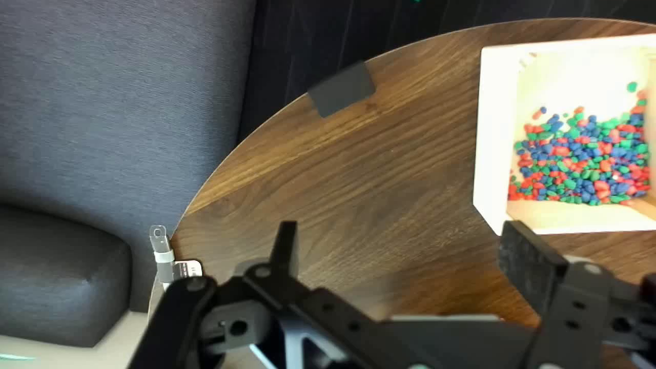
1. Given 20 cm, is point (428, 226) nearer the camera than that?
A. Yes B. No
B.
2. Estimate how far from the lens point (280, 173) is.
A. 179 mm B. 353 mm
B.
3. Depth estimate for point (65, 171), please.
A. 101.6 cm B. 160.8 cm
A.
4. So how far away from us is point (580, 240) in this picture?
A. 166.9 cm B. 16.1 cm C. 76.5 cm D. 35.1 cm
D.
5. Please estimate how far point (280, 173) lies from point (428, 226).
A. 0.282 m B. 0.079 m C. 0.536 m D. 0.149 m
D.
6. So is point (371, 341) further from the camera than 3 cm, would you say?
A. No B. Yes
B.
